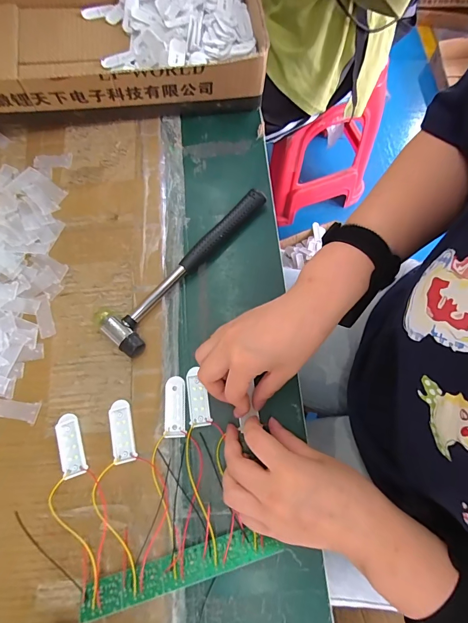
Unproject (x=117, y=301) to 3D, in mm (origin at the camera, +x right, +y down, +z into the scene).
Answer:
(-130, -12, 381)

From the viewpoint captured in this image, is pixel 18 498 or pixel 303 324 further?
pixel 18 498

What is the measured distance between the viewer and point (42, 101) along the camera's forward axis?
39.7 cm

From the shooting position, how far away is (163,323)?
37.3cm

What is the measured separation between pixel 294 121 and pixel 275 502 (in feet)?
2.479

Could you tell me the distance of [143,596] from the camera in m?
0.282

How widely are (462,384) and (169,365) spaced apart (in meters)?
0.254

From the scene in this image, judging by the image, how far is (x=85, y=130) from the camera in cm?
44.7

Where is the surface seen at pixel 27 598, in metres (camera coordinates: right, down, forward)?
(-0.178, 0.247, 0.295)

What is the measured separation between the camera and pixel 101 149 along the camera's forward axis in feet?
1.440

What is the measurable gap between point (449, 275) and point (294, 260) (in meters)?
0.904

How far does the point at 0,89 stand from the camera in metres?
0.375

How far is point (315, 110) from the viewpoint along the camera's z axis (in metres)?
0.733

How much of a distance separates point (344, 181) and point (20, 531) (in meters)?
1.183

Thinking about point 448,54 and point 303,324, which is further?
point 448,54

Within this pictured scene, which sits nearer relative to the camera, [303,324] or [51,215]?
[303,324]

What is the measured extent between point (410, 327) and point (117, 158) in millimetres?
390

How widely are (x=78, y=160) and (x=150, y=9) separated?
24.1 centimetres

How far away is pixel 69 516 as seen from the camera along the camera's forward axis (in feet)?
1.035

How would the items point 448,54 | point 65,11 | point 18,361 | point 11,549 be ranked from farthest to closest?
point 448,54, point 65,11, point 18,361, point 11,549

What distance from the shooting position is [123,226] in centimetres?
40.6

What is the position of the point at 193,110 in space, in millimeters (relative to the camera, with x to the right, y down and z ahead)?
(-53, -262, 448)

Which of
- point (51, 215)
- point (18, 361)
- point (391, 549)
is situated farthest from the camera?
point (51, 215)
